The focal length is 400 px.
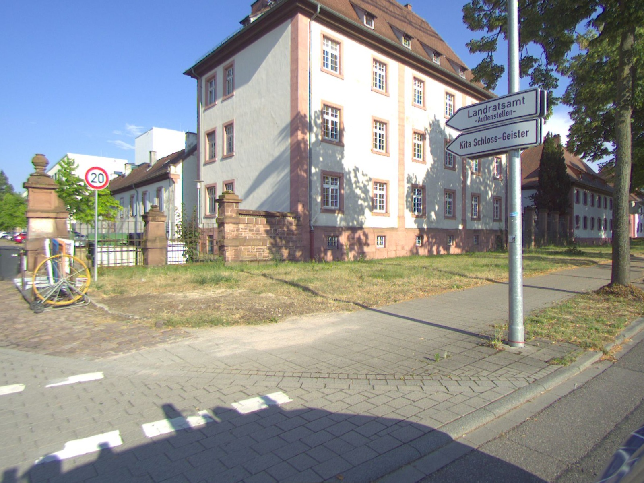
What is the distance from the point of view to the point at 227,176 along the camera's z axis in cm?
2322

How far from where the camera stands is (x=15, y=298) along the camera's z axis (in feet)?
30.8

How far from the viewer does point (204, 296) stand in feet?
30.1

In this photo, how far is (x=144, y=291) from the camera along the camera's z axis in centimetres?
973

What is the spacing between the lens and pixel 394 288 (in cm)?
1036

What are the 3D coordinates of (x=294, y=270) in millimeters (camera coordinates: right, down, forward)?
(-948, 967, 14006)

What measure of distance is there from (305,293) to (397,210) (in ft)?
48.4

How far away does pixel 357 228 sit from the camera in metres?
20.9

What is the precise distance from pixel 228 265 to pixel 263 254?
110 inches

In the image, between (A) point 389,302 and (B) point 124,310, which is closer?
(B) point 124,310

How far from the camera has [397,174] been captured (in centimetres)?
2325

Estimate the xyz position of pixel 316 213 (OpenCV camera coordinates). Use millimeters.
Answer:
(-258, -1288, 19069)

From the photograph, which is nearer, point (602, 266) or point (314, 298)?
point (314, 298)

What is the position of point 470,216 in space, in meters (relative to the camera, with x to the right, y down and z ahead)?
(10.89, -1.77, 29.19)

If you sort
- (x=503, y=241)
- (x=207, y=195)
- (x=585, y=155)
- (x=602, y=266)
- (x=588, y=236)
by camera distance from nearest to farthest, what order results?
(x=602, y=266) → (x=585, y=155) → (x=207, y=195) → (x=503, y=241) → (x=588, y=236)

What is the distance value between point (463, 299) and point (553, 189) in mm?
41048

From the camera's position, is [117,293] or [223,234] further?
[223,234]

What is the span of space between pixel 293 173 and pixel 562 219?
36915mm

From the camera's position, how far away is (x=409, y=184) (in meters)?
24.0

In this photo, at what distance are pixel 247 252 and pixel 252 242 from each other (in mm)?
445

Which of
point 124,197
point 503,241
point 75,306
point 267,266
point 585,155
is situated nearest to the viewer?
point 75,306

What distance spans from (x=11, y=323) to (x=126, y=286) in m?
3.10

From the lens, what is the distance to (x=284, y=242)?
689 inches
